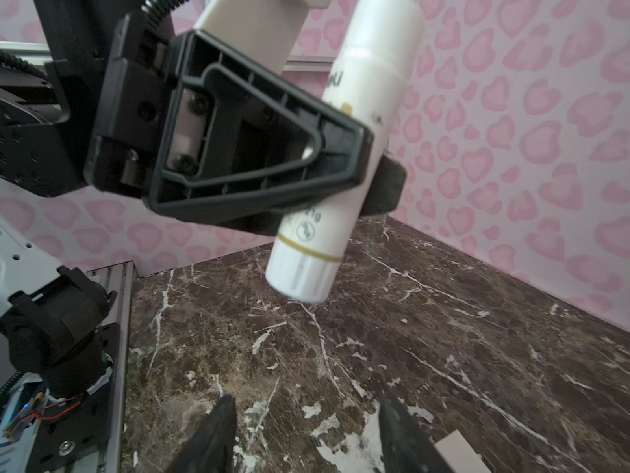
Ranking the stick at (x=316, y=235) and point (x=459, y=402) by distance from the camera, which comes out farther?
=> Point (x=459, y=402).
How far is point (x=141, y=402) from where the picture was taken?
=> 328 millimeters.
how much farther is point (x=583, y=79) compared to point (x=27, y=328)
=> 202 millimeters.
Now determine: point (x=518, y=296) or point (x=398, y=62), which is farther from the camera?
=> Point (x=518, y=296).
